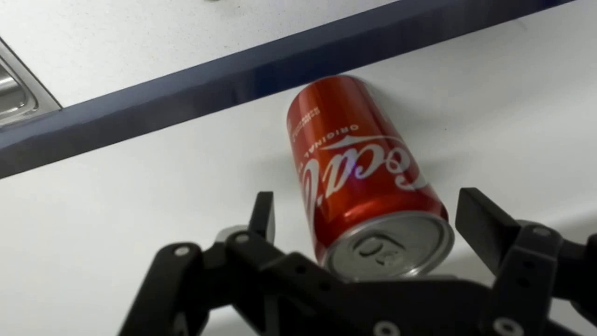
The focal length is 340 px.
[request] From where this photo was taken, how far away is point column 8, row 241?
(a) 9in
(b) 18in
[reply] a
[request] How far away from the viewer does point column 539, row 94 sit?
(a) 9in
(b) 5in
[reply] a
[request] From where this photo was taken, how far away is point column 493, row 250 (inches)? A rough figure will do.
[reply] 5in.
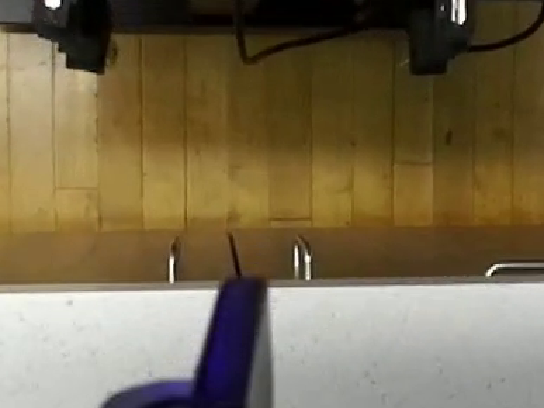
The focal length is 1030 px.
[request] From where this photo was taken, how far away is point column 82, row 41?
(a) 22in
(b) 11in
[reply] a
[request] How far away from the viewer does point column 540, row 147 sit?
(a) 55in
(b) 244in
(c) 116in
(d) 516in
[reply] a
[request] From where this photo was taken, how far away is point column 398, row 322?
(a) 9in
(b) 15in
(c) 23in
(d) 6in
[reply] c
